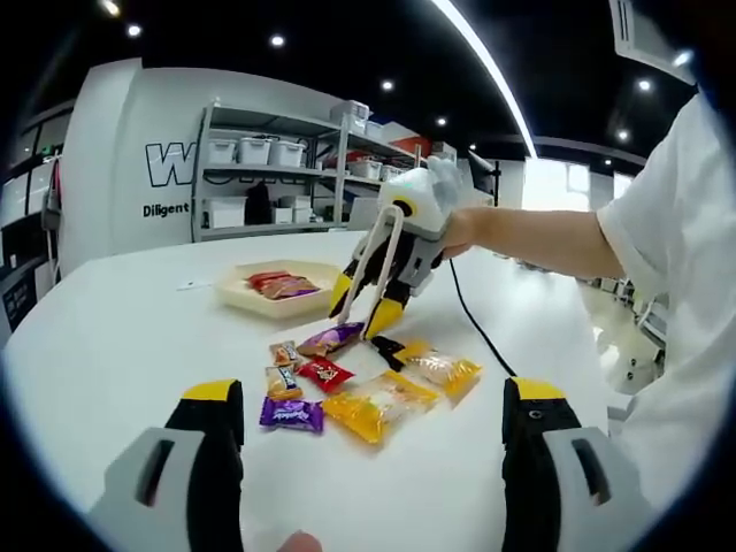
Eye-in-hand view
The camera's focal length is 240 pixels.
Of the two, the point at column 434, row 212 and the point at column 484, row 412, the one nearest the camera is the point at column 484, row 412.
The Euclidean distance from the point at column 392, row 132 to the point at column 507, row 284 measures 3.942 meters.
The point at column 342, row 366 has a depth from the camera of 0.209 meters.
